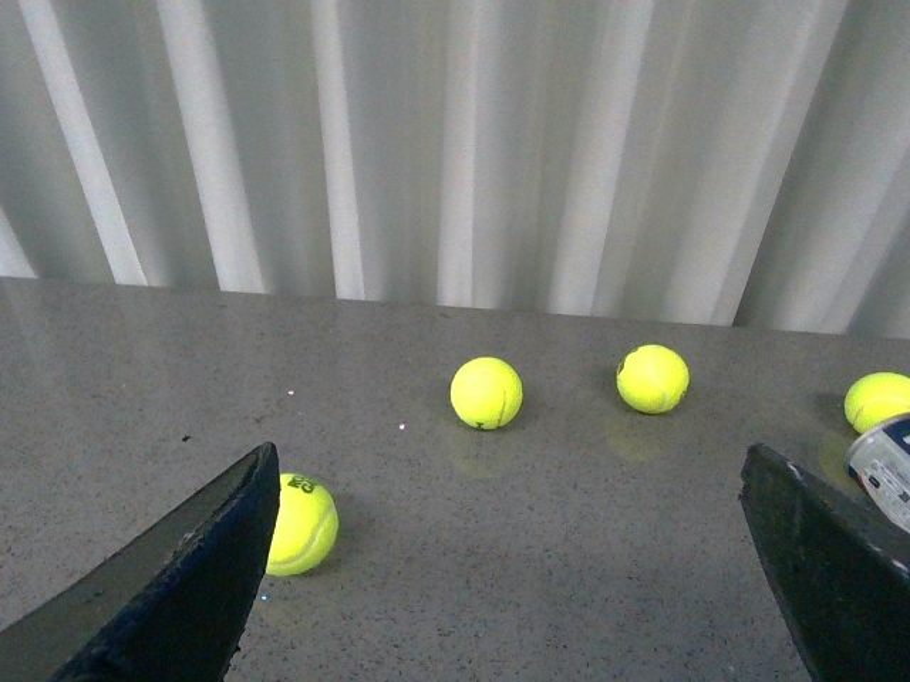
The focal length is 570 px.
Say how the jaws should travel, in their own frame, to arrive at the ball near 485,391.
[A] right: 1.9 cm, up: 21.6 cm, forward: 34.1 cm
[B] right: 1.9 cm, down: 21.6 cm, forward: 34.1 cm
B
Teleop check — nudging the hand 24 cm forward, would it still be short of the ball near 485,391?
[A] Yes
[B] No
A
